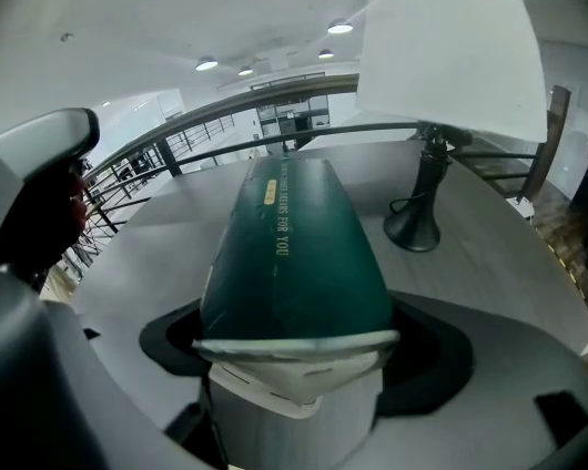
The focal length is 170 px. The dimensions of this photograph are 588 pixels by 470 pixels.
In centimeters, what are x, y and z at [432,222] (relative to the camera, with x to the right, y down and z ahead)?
(21.7, -1.4, 21.9)

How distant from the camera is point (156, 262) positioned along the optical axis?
0.32m

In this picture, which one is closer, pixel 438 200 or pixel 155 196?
pixel 438 200

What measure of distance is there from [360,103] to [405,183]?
0.30 meters

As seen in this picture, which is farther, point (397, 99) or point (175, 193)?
point (175, 193)

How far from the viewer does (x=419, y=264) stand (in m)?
0.21

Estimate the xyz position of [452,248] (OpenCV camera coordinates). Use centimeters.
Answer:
(25.8, 3.2, 21.5)

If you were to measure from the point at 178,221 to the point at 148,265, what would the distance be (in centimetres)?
15.3

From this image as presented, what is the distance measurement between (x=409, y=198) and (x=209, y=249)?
369 millimetres

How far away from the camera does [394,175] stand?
1.278 feet

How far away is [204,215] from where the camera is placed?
0.41 metres

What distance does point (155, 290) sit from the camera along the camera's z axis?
26.1cm

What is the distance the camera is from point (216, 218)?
393 millimetres

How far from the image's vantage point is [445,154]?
0.15m

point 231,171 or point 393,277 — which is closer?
point 393,277

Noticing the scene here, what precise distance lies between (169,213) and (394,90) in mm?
607

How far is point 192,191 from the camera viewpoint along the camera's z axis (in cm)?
54.8
